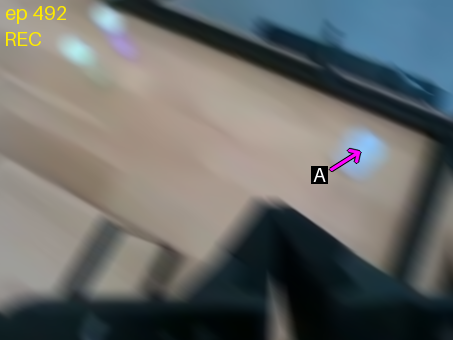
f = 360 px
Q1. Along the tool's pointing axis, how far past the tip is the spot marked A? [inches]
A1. 9.5

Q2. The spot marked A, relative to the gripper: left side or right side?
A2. right

